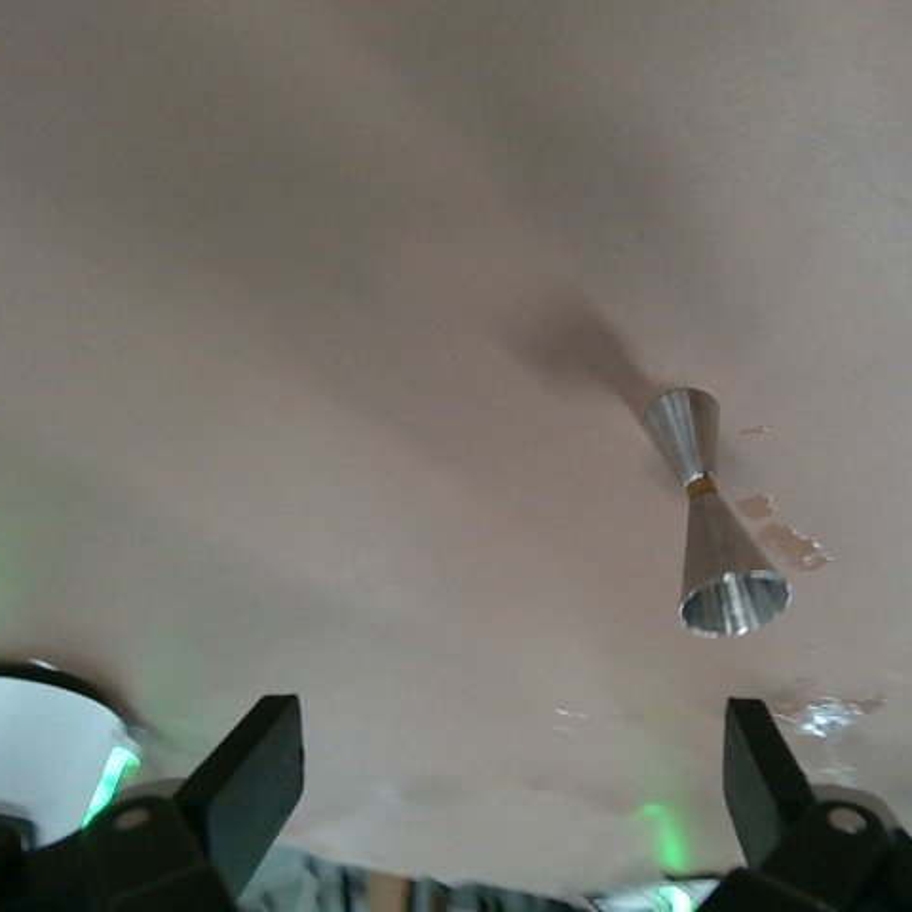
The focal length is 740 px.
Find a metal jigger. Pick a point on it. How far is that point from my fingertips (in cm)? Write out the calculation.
Where the fingertips would meet: at (512, 742), depth ≈ 16.4 cm
Metal jigger: at (719, 603), depth ≈ 31.8 cm
Forward = object depth - fingertip depth = 31.8 - 16.4 = 15.4 cm
Right of the fingertips ≈ 7.9 cm
Down from the fingertips ≈ -0.2 cm
Total distance = √(forward² + right² + down²) = √(15.4² + 7.9² + (-0.2)²) = 17.3 cm
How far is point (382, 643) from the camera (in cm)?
53.3
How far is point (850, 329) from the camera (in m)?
0.352
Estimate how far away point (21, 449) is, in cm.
36.0
